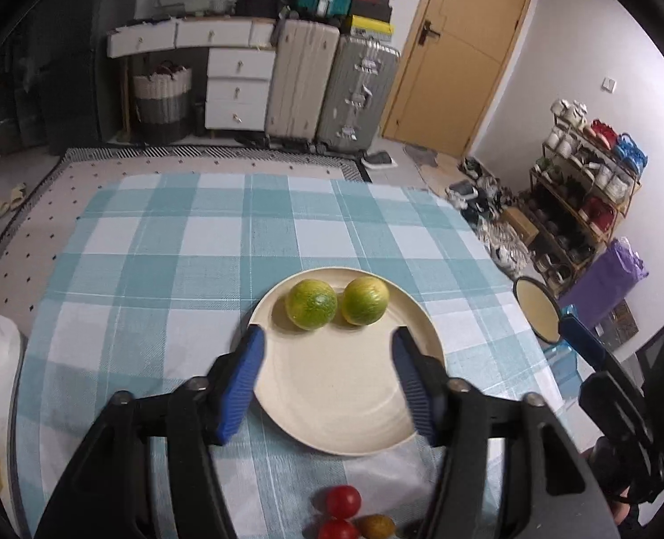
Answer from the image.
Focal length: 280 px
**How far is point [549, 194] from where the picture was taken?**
1414 millimeters

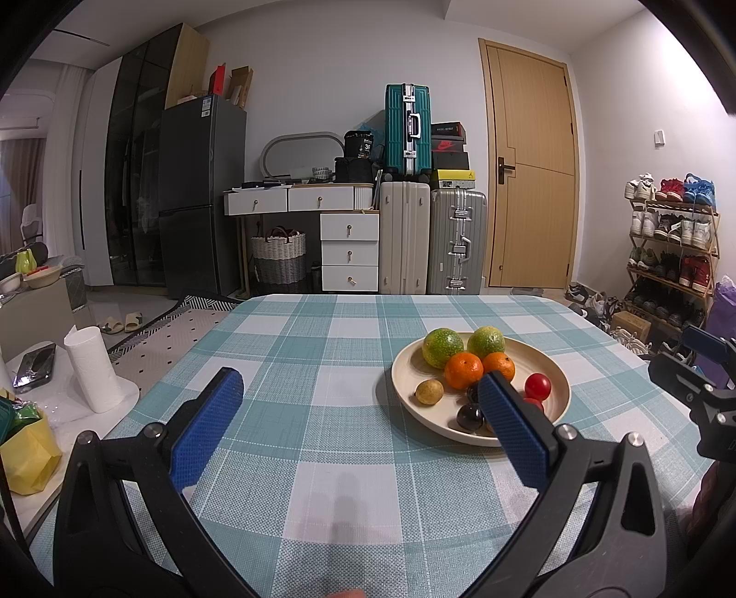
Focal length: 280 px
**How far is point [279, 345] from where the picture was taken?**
389 millimeters

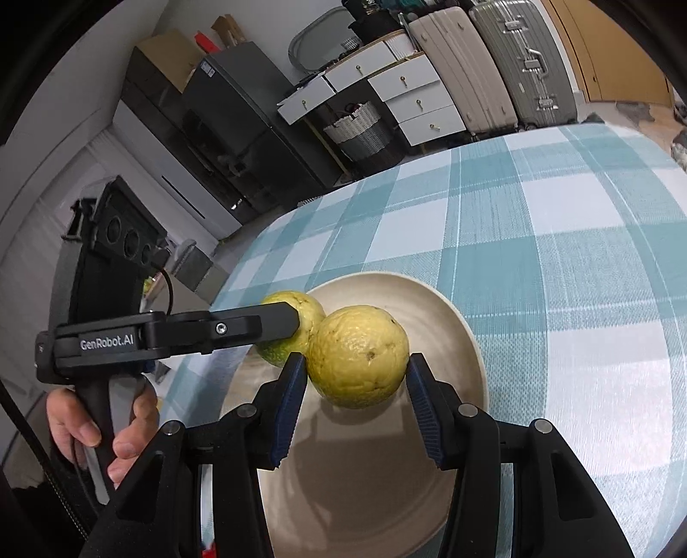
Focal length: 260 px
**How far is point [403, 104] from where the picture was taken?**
1200 millimeters

